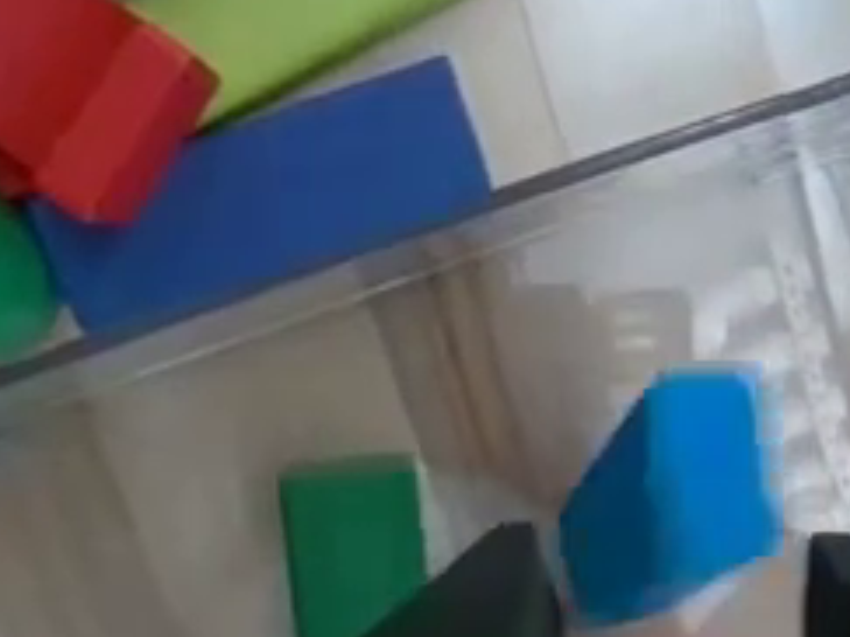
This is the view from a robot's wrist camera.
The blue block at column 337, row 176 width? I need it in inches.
Roughly 1.1 inches.
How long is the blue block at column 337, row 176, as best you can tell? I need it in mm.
Roughly 75 millimetres.
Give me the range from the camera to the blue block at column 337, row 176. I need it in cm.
Roughly 19.5 centimetres.
